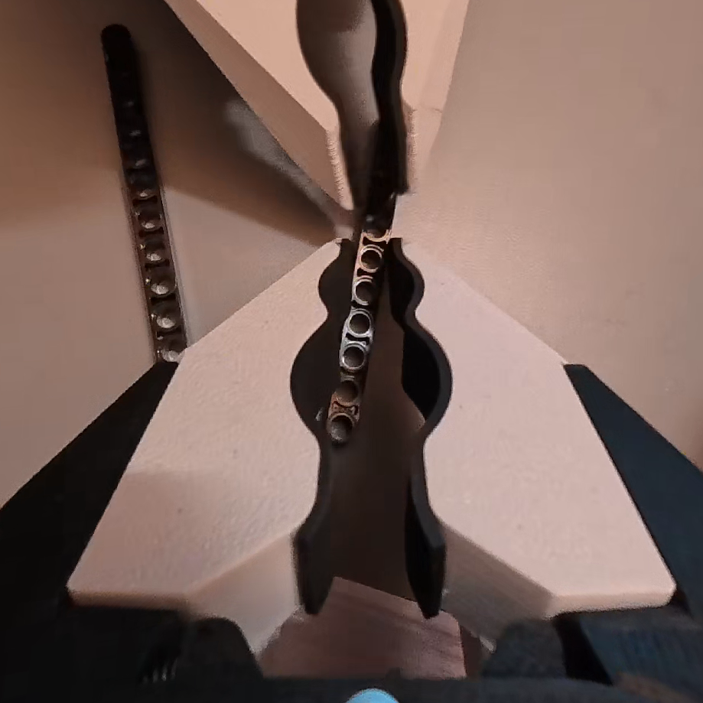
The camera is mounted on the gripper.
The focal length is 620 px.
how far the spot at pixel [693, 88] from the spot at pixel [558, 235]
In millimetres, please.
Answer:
65 mm.
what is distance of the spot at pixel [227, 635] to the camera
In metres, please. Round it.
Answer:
0.06 m.
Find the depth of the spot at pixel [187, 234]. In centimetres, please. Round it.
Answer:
15 cm.
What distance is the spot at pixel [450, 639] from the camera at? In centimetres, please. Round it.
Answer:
14 cm.
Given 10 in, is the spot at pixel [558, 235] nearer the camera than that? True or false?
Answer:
True.
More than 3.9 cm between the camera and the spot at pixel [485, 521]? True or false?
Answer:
True.
